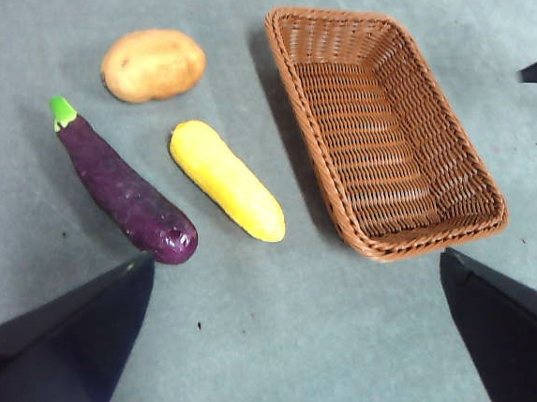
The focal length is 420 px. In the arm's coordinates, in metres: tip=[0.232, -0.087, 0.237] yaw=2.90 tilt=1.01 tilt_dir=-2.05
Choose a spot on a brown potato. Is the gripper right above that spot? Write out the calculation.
Brown potato: pixel (155, 64)
Where the gripper would land: (193, 386)
Gap right in the image: about -0.074 m
Gap up in the image: about 0.246 m
Image right, in the arm's axes = (cos(yaw), sin(yaw)) = (cos(2.90), sin(2.90)) = (-0.971, 0.239)
Image up, in the arm's axes = (-sin(yaw), cos(yaw)) = (-0.239, -0.971)
Move = gap right * image right + gap up * image up = -0.074 * (-0.971, 0.239) + 0.246 * (-0.239, -0.971) = (0.013, -0.257) m
Goal = tip + move = (0.232, -0.087) + (0.013, -0.257) = (0.245, -0.344) m
Distance to move = sqrt(0.013^2 + (-0.257)^2) = 0.257 m
Lined up (within 0.02 m)? 0.257 >= 0.02, so no
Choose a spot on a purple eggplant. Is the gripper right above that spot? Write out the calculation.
Purple eggplant: pixel (158, 229)
Where the gripper would land: (193, 386)
Gap right in the image: about -0.044 m
Gap up in the image: about 0.096 m
Image right, in the arm's axes = (cos(yaw), sin(yaw)) = (cos(2.90), sin(2.90)) = (-0.971, 0.239)
Image up, in the arm's axes = (-sin(yaw), cos(yaw)) = (-0.239, -0.971)
Move = gap right * image right + gap up * image up = -0.044 * (-0.971, 0.239) + 0.096 * (-0.239, -0.971) = (0.020, -0.104) m
Goal = tip + move = (0.232, -0.087) + (0.020, -0.104) = (0.252, -0.191) m
Distance to move = sqrt(0.020^2 + (-0.104)^2) = 0.106 m
Lined up (within 0.02 m)? 0.106 >= 0.02, so no
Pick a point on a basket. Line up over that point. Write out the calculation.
Basket: pixel (409, 190)
Where the gripper would land: (193, 386)
Gap right in the image: about 0.206 m
Gap up in the image: about 0.202 m
Image right, in the arm's axes = (cos(yaw), sin(yaw)) = (cos(2.90), sin(2.90)) = (-0.971, 0.239)
Image up, in the arm's axes = (-sin(yaw), cos(yaw)) = (-0.239, -0.971)
Move = gap right * image right + gap up * image up = 0.206 * (-0.971, 0.239) + 0.202 * (-0.239, -0.971) = (-0.248, -0.147) m
Goal = tip + move = (0.232, -0.087) + (-0.248, -0.147) = (-0.016, -0.234) m
Distance to move = sqrt((-0.248)^2 + (-0.147)^2) = 0.288 m
Lined up already (within 0.02 m)? 0.288 >= 0.02, so no
